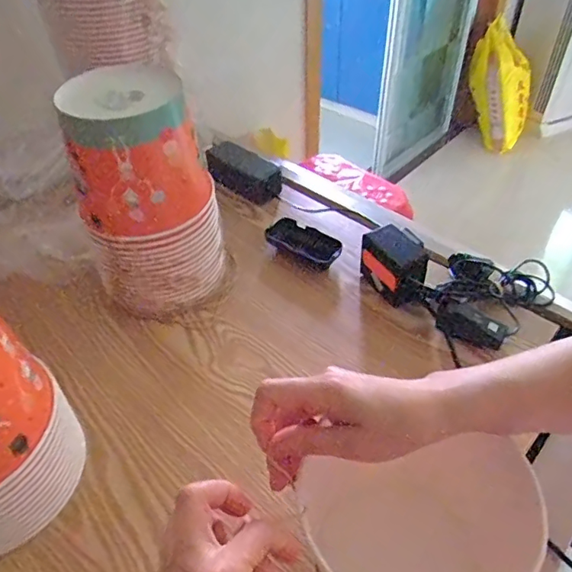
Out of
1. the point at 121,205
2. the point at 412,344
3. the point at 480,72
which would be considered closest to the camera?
the point at 121,205

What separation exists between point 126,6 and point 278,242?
374 millimetres

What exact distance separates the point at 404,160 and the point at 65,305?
6.650ft

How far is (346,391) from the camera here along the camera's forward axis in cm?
32.3

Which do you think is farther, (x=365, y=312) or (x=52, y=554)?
(x=365, y=312)

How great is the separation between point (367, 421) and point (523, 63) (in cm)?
215.3

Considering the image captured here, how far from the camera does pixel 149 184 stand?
0.528 metres

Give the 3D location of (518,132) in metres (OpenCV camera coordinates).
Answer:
(0.992, -0.654, 2.176)

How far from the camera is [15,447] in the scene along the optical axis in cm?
39.8

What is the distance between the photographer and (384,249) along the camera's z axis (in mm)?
619

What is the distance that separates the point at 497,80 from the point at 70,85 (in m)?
1.830

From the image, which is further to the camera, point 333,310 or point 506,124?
point 506,124

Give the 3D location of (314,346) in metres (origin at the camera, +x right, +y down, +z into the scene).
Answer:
(0.034, 0.071, 0.601)

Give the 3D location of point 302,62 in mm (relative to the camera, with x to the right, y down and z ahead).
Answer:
(47, -643, 1468)

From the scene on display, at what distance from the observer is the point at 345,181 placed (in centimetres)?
116.7

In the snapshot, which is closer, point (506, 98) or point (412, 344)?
point (412, 344)

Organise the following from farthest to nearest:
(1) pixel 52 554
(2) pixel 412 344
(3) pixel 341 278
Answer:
(3) pixel 341 278 > (2) pixel 412 344 > (1) pixel 52 554

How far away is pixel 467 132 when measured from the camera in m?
2.349

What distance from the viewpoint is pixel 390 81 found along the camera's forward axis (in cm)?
201.5

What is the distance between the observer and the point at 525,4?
2.290 m

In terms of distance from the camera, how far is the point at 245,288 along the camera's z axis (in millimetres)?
669

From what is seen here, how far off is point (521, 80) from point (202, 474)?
208.3 centimetres

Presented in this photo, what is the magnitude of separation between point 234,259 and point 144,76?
0.254 metres
